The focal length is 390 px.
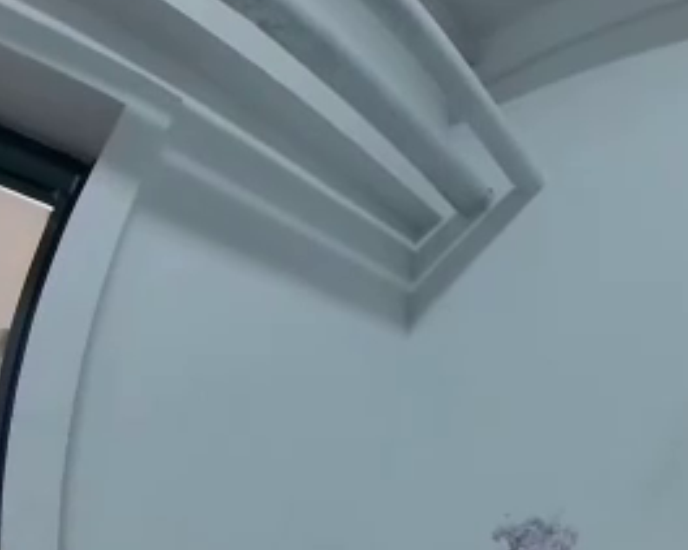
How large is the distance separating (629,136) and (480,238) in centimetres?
60.5

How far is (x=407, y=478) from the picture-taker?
3.764 feet

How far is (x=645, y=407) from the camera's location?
2.266 feet

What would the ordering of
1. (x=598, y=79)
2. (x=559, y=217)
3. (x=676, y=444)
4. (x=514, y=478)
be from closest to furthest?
1. (x=676, y=444)
2. (x=514, y=478)
3. (x=559, y=217)
4. (x=598, y=79)

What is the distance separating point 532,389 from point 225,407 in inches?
31.17

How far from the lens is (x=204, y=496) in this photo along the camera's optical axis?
79.5 cm

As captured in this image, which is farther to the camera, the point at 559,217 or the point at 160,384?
the point at 559,217

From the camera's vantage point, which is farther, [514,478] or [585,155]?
[585,155]

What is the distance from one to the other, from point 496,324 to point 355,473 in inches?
24.77

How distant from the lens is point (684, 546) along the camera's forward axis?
47.7 cm

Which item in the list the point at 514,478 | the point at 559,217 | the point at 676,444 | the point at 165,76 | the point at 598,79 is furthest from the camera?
the point at 598,79

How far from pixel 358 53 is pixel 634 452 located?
1.166 metres

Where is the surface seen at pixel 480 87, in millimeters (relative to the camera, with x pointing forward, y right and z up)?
(974, 319, 497)

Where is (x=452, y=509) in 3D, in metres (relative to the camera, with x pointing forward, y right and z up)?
(0.973, 0.288, -0.678)

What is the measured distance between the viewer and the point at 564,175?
1.193 meters

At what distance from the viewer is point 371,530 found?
102.8 cm

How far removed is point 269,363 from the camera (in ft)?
3.319

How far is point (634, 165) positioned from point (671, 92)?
1.115 ft

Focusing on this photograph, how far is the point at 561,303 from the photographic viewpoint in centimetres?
99.4

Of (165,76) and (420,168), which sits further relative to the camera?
(420,168)

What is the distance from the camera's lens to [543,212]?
1191 mm

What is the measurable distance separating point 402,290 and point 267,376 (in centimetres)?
63.8

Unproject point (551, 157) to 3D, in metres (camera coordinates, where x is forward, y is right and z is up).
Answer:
(1.271, 0.686, 0.446)
